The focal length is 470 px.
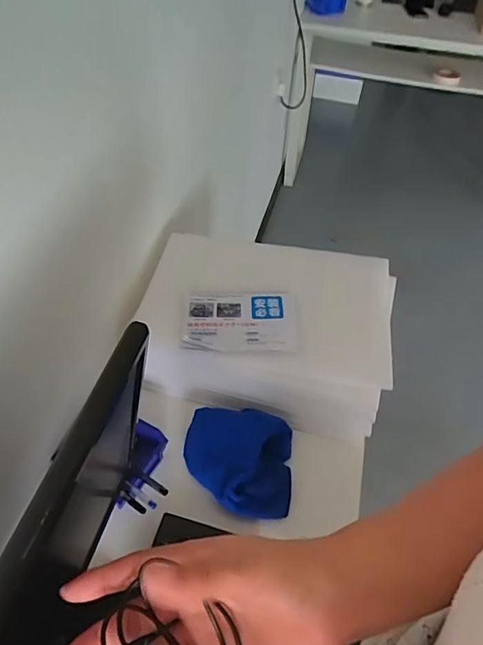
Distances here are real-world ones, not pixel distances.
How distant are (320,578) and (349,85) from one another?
218.1cm

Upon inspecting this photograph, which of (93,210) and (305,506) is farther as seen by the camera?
(93,210)

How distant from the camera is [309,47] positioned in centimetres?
151.7

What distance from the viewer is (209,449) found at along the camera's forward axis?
25.42 inches

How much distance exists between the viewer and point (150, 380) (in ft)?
2.339

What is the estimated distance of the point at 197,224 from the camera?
823 millimetres

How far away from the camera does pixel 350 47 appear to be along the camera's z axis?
156.0cm

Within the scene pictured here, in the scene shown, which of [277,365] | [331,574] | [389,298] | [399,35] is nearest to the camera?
[331,574]

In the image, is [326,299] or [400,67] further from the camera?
[400,67]

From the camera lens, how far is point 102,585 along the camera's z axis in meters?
0.283

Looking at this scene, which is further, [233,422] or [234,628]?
[233,422]

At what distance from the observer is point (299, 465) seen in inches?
27.84

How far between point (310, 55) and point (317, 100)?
1.789 feet

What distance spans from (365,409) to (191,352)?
252mm

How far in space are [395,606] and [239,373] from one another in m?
0.417

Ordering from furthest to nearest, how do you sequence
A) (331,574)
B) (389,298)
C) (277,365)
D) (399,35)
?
(399,35), (389,298), (277,365), (331,574)

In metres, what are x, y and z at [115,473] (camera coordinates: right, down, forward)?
(-0.160, 0.191, 0.599)

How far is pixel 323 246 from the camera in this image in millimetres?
2231

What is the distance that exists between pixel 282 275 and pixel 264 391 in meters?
0.222

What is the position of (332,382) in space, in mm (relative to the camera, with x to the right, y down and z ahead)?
(125, 82, 644)

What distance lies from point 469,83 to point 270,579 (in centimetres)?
171.6

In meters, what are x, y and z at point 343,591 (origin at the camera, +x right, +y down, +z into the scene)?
(0.056, 0.147, 0.258)

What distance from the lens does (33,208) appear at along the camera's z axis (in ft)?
2.583
